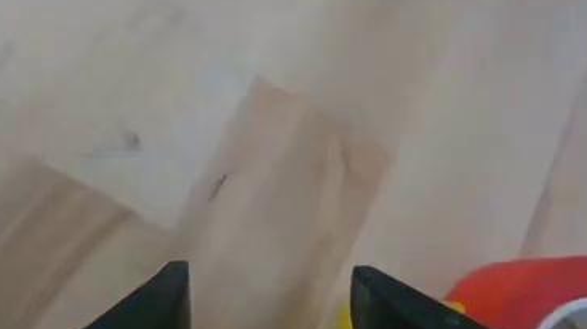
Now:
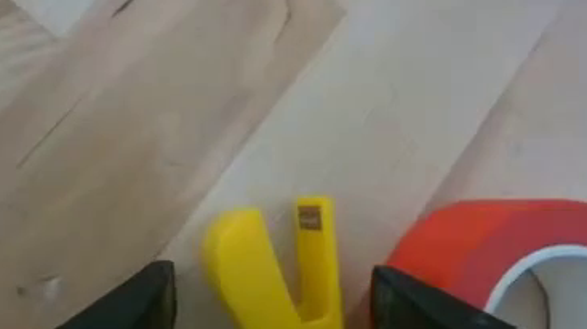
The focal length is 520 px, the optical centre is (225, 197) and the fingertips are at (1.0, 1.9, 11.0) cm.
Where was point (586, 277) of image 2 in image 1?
out of view
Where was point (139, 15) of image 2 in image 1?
[228, 197]
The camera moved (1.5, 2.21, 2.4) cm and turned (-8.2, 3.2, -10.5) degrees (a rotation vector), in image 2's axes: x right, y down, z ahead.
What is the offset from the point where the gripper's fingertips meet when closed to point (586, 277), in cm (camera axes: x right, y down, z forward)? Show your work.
Same point in image 1: out of view, so can't triangulate
Depth ≈ 11.9 cm
Right of the camera ≈ 8.4 cm
Down from the camera ≈ 1.9 cm
From the fingertips = (right, down, depth) - fingertips = (8.4, 1.9, 11.9) - (1.0, 1.9, 11.0) = (7.4, 0.0, 0.9) cm
Between the fingers? no
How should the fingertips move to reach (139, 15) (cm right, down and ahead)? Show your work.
Same point in image 1: (228, 197)
Lens distortion: small
Without the rotation = (228, 197) rotated by (8.2, -3.2, 10.5) degrees = (206, 120)
Parallax in y = 120 - 15 = 105 px
Pixels from centre = 120 - 197 = -77 px
Depth = (focal length · move down - pixels from centre · move ahead) / parallax = (520 · 2.21 - (-77) · 2.4) / 105 = (1149.2 - (-184.8)) / 105 = 1334 / 105 = 12.7 cm
Right of the camera = (x - centre x) · depth / focal length = (139 - 225) · 12.7 / 520 = -2.1 cm
Down from the camera = (y - centre y) · depth / focal length = (15 - 197) · 12.7 / 520 = -4.4 cm
From the fingertips = (right, down, depth) - fingertips = (-2.1, -4.4, 12.7) - (1.0, 1.9, 11.0) = (-3.1, -6.3, 1.7) cm
Between the fingers? no
